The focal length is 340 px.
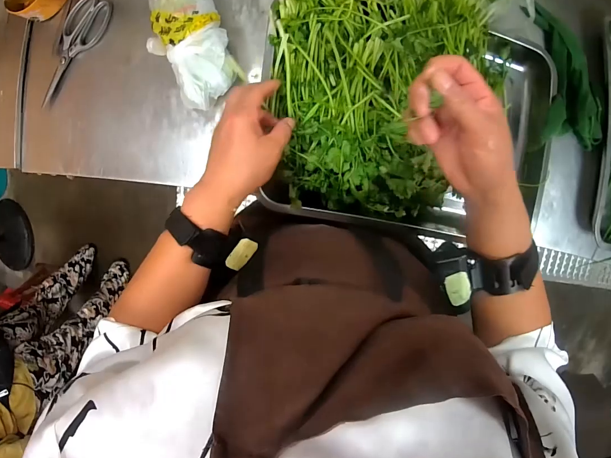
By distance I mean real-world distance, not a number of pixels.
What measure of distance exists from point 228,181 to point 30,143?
51.0 cm

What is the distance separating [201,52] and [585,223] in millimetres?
643

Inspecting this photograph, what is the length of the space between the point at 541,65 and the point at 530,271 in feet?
1.041

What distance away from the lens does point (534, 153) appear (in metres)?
0.394

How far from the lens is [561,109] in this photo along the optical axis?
356mm

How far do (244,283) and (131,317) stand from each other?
4.56 inches

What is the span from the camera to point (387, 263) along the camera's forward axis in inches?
13.86

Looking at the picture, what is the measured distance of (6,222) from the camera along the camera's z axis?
1361 mm

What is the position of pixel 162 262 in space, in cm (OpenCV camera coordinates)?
(-13.3, 3.1, 30.0)

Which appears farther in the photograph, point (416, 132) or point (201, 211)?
point (201, 211)

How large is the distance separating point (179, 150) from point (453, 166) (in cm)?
36.7

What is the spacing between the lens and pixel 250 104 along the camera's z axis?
0.322 meters

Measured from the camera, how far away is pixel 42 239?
4.524ft

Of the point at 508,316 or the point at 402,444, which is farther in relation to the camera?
the point at 508,316

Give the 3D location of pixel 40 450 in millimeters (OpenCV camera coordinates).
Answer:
(-128, 110, 104)

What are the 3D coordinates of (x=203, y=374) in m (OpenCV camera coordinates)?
(-0.050, 0.072, 0.154)

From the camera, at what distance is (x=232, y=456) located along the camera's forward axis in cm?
12.8

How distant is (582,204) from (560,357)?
319 millimetres

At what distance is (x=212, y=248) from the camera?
0.320m

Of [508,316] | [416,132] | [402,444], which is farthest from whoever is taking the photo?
[508,316]

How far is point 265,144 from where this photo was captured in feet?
1.053

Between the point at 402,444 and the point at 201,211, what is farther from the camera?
the point at 201,211

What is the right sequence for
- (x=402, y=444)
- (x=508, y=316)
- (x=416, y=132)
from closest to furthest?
(x=402, y=444) → (x=416, y=132) → (x=508, y=316)
